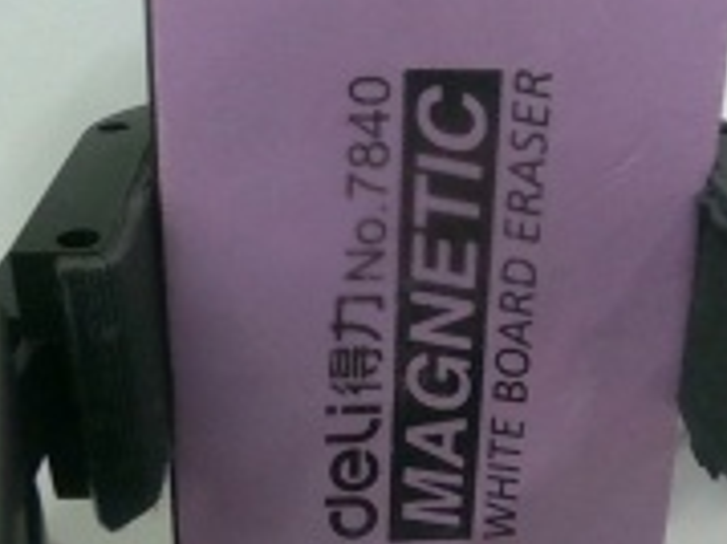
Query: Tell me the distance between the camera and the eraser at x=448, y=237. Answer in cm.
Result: 9.2 cm
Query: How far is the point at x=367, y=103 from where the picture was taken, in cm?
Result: 8.7 cm
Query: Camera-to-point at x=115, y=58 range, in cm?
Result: 14.1 cm
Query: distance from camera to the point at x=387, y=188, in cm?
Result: 9.0 cm
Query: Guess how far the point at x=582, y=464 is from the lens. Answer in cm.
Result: 10.0 cm
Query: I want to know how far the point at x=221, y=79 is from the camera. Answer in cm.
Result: 8.5 cm
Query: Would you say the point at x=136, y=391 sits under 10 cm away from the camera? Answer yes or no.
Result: yes
